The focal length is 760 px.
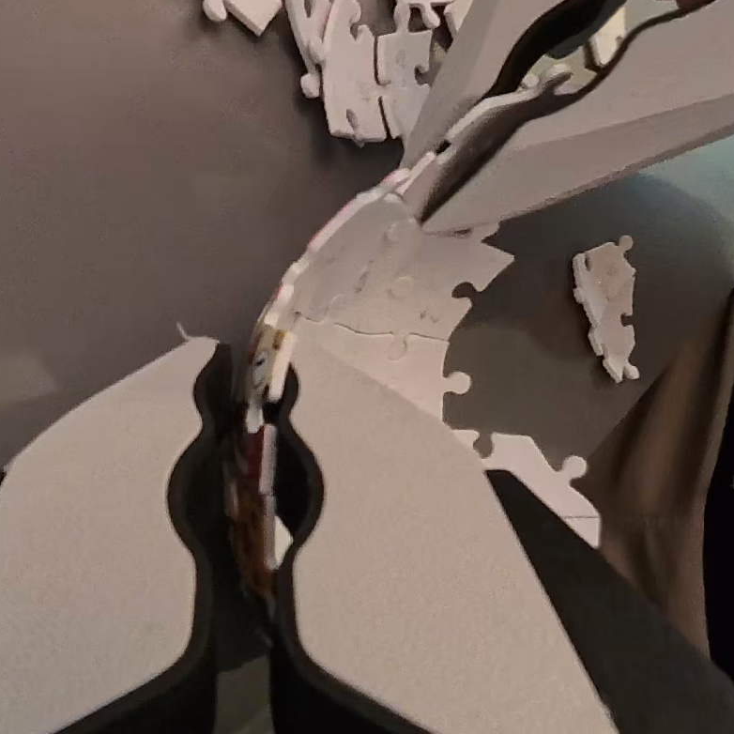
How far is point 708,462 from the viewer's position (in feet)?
1.32

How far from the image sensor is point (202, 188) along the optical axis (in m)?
0.16

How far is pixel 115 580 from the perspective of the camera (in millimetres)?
75

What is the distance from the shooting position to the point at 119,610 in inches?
2.81

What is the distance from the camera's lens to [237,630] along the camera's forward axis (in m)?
0.16

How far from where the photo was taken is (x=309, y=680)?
2.68 inches

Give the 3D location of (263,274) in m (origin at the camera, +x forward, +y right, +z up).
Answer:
(0.174, -0.025, 0.021)

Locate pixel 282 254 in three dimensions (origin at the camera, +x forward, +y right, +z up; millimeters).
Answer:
(179, -21, 26)

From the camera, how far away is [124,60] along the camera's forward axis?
0.496ft

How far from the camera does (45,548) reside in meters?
0.08

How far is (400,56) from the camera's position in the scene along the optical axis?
21.4 centimetres
